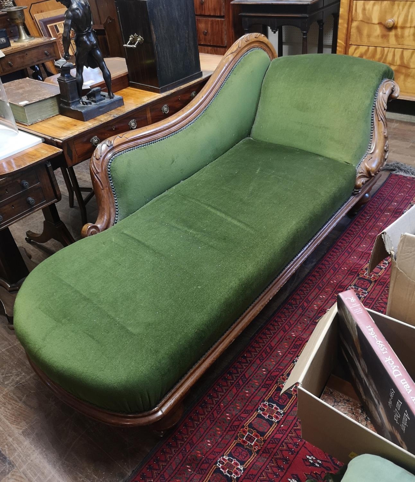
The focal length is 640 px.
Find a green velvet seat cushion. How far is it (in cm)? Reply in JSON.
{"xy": [173, 272], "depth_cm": 217.7}
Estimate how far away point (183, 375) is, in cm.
208.0
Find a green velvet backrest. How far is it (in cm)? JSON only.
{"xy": [190, 139], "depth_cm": 267.5}
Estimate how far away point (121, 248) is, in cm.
229.3
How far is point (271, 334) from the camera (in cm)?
247.4
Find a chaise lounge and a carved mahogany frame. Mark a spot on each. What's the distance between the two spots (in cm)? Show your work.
Chaise lounge: at (202, 227), depth ≈ 235.8 cm
Carved mahogany frame: at (107, 218), depth ≈ 242.1 cm
Difference across the image ≈ 36.4 cm
Depth difference = 242.1 − 235.8 = 6.3 cm
Straight-line distance = √(difference across the image² + depth difference²) = √(36.4² + 6.3²) = 36.9 cm
